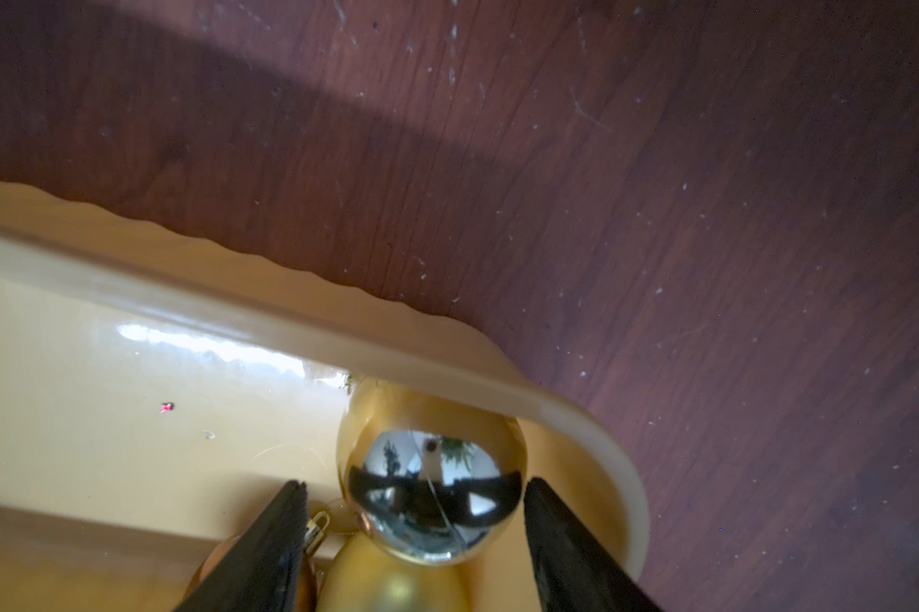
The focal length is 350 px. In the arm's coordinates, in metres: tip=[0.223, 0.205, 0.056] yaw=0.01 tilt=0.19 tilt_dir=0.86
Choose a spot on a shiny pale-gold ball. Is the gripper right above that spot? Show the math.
Shiny pale-gold ball: pixel (432, 472)
Where the gripper would land: (419, 501)
Error right in the picture ≈ 0.002 m
Error up in the picture ≈ 0.017 m
Picture right, in the arm's axes = (cos(yaw), sin(yaw)) = (cos(0.01), sin(0.01)) = (1.000, 0.010)
Picture up, in the arm's axes = (-sin(yaw), cos(yaw)) = (-0.010, 1.000)
Move = error right × picture right + error up × picture up = 0.002 × (1.000, 0.010) + 0.017 × (-0.010, 1.000) = (0.002, 0.017) m
Target = tip + move = (0.223, 0.205) + (0.002, 0.017) = (0.225, 0.222) m
Distance to move = √(0.002² + 0.017²) = 0.017 m
Lined up (within 0.02 m)? 0.017 < 0.02, so yes
